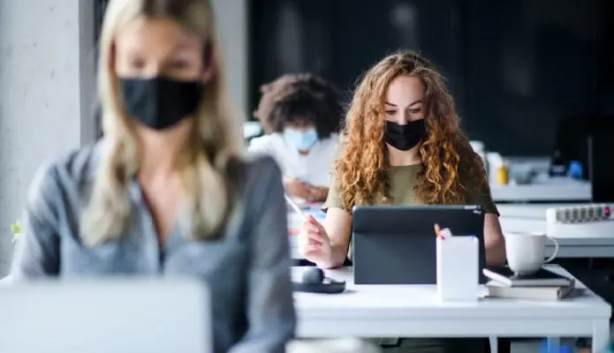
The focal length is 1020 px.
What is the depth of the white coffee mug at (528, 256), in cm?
262.5
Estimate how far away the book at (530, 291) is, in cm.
253.1
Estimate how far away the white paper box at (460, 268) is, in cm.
249.4
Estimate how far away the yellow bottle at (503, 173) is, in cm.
596.1
